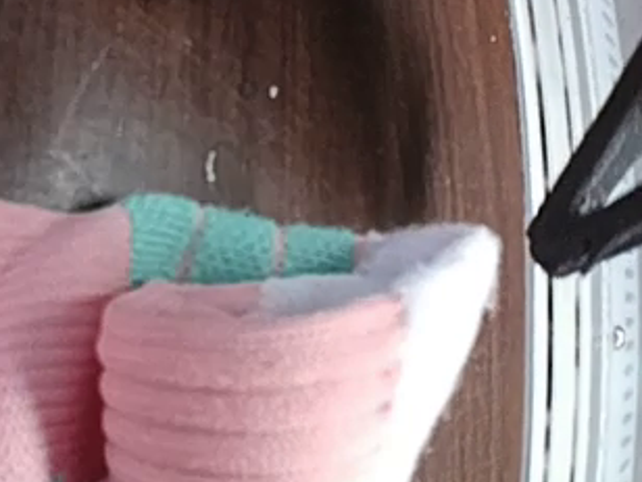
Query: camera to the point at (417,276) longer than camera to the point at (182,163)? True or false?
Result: False
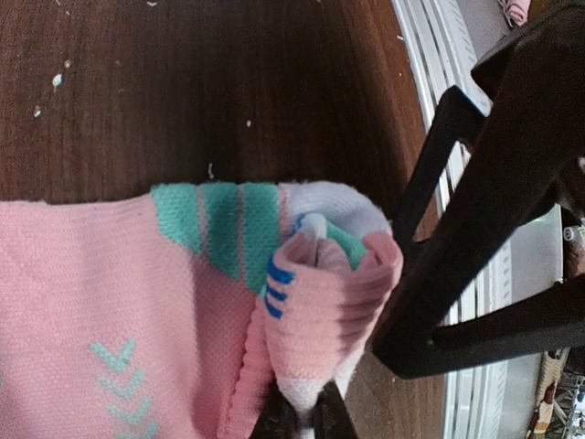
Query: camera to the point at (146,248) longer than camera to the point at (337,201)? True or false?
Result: False
